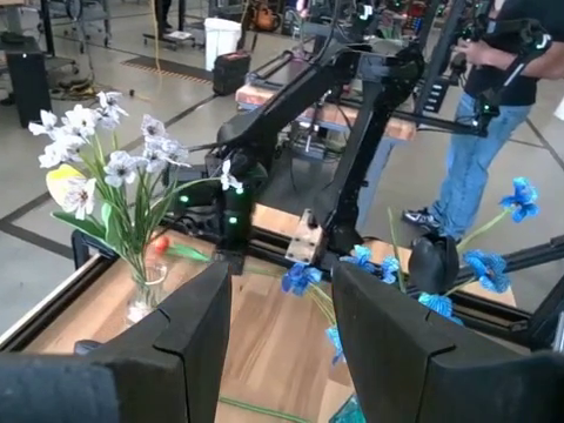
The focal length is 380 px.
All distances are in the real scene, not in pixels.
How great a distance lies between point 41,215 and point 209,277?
7.896 feet

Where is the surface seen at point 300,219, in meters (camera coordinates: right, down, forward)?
(0.039, 0.017, 0.857)

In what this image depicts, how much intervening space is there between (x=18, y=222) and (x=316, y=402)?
6.922 ft

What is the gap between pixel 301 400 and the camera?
52.7 centimetres

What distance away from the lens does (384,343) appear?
7.6 centimetres

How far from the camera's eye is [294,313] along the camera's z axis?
66.0 cm

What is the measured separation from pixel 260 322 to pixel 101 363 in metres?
0.619

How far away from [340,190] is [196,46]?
570.5cm

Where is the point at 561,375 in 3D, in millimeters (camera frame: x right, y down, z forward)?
(28, 16, 40)

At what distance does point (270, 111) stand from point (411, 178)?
2.919m

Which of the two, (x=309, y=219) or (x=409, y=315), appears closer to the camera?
(x=409, y=315)

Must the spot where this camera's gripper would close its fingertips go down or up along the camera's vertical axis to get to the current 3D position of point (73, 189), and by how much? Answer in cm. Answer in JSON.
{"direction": "up", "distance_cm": 4.0}

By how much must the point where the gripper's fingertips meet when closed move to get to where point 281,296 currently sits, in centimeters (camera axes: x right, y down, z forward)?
(-0.4, 13.3, 57.7)

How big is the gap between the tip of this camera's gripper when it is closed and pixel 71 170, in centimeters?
31.1

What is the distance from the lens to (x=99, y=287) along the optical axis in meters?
0.621

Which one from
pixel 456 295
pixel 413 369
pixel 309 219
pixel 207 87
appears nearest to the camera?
pixel 413 369

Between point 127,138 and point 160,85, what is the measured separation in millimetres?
1508

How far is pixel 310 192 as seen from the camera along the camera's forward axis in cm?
262.0

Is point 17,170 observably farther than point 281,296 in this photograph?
Yes

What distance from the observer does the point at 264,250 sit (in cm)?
75.7

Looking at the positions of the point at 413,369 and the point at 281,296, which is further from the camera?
the point at 281,296

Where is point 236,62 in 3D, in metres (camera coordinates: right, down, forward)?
(-0.529, -1.716, 4.375)

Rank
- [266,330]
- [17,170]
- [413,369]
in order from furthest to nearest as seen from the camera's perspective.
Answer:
[17,170] > [266,330] > [413,369]

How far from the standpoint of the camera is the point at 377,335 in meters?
0.079

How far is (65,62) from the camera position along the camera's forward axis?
4.252 meters

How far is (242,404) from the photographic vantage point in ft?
1.657

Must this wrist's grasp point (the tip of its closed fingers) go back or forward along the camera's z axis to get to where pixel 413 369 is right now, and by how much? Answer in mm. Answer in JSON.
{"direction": "back", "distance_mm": 43}
